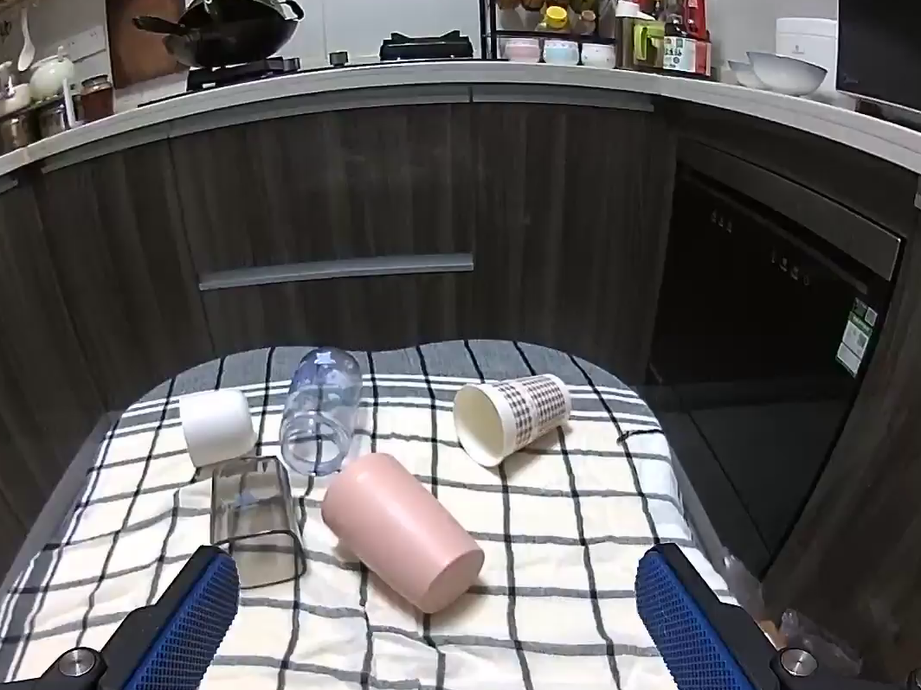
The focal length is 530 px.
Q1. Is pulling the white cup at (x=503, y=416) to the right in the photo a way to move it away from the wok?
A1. yes

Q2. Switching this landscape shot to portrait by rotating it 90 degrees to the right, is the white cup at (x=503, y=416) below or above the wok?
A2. below

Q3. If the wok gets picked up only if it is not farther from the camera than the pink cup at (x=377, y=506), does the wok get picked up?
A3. no

